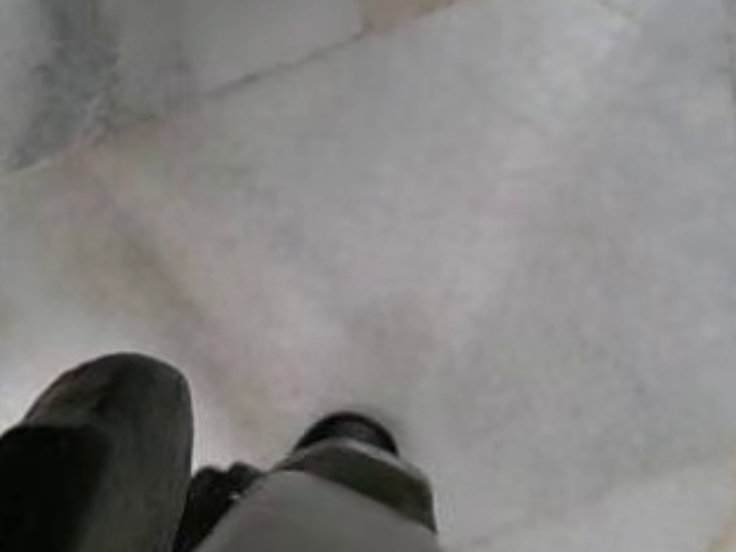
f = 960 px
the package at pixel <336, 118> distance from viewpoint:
Package not visible
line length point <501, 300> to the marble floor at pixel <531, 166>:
85 millimetres
